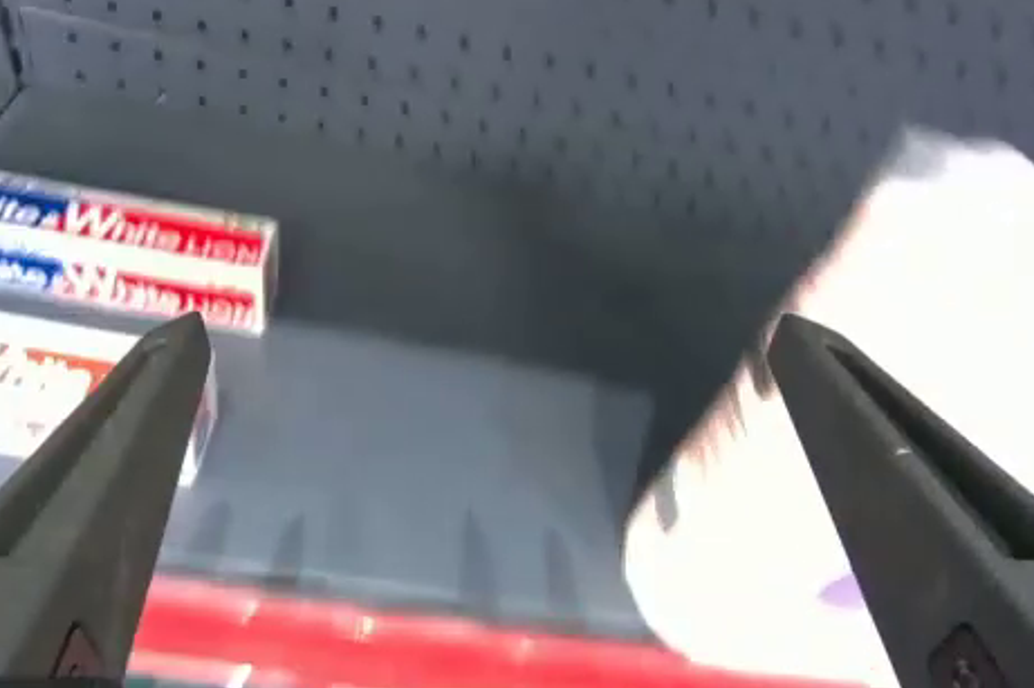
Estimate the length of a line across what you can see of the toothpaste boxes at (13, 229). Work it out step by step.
Physical size ≈ 5.4 cm
Opposite edges: (4, 288), (23, 176)
Size in the image = √((23 - 4)² + (288 - 176)²) = 114 px
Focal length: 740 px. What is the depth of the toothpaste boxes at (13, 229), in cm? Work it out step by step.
Depth = focal length · physical size / size in the image = 740 · 5.4 / 114 = 35.1 cm
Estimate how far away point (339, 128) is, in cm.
50.0
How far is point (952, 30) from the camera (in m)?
0.443
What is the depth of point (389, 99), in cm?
49.0
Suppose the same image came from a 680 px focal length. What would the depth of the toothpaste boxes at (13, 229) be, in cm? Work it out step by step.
Depth = focal length · physical size / size in the image = 680 · 5.4 / 114 = 32.2 cm
